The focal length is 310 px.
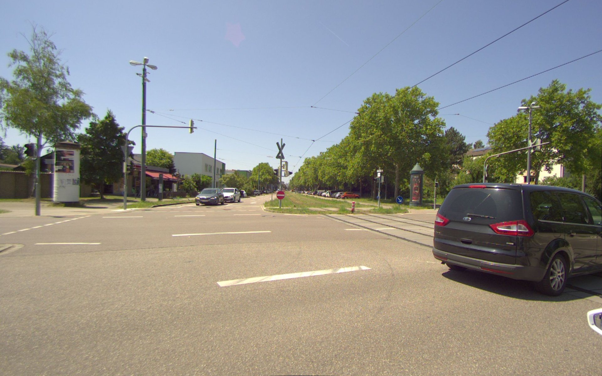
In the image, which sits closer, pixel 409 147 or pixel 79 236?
pixel 79 236

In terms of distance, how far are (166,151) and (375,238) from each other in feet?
151

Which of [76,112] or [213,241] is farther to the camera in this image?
[76,112]

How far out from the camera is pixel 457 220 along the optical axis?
4.73 metres

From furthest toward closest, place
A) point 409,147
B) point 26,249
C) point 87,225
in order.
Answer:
point 409,147 → point 87,225 → point 26,249

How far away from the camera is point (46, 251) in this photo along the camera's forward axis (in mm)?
6405

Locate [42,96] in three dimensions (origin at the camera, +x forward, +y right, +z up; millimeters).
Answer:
(27123, -22946, 7914)

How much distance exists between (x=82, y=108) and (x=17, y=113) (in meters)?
5.22

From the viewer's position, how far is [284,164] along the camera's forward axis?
24152 millimetres

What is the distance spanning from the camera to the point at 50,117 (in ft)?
80.2

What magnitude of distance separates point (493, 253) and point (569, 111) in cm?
4148

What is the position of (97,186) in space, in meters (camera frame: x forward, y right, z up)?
(36.98, -24.62, 0.44)

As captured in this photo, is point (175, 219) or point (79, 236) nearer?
point (79, 236)

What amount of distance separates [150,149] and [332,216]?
4119cm

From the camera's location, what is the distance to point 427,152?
4029 centimetres

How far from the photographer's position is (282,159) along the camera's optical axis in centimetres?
2390

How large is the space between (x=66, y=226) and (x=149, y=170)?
33.4 m

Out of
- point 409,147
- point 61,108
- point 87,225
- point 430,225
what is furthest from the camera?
point 409,147

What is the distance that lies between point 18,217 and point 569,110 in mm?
47197

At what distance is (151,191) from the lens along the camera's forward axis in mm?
44247

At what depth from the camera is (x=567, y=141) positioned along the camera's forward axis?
37.9 meters

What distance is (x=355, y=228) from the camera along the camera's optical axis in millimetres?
11869

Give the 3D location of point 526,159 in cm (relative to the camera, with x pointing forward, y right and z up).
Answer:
(3701, 2678, 348)
